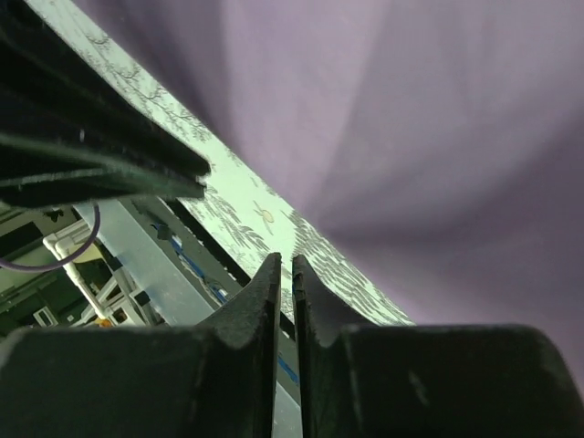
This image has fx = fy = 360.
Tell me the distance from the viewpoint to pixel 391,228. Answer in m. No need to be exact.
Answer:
0.13 metres.
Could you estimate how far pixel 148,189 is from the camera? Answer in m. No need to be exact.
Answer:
0.15 metres.
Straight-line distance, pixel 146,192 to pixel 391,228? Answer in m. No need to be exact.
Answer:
0.10 metres.
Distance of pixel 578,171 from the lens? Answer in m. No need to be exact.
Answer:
0.08 metres.
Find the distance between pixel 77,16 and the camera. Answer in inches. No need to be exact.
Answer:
9 inches.
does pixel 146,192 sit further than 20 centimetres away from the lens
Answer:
Nope.
